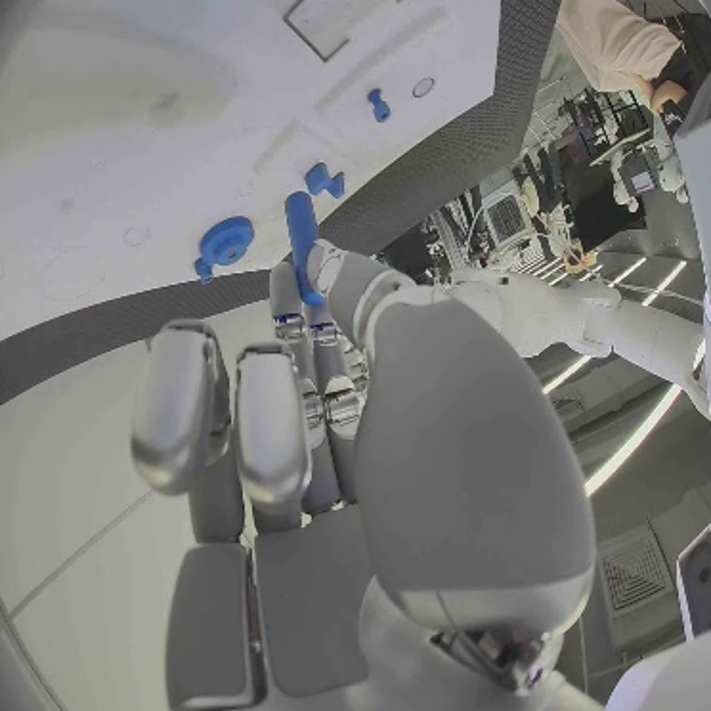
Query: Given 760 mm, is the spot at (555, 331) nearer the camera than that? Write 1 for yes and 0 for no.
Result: 1
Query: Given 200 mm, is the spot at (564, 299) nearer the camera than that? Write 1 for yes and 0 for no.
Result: 0
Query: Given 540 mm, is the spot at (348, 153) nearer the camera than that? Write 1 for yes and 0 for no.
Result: 1
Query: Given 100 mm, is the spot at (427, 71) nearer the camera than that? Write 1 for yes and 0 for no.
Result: 0
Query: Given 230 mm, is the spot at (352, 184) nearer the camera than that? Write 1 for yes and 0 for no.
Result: 0
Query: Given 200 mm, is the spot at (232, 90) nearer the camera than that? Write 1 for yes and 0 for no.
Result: 1
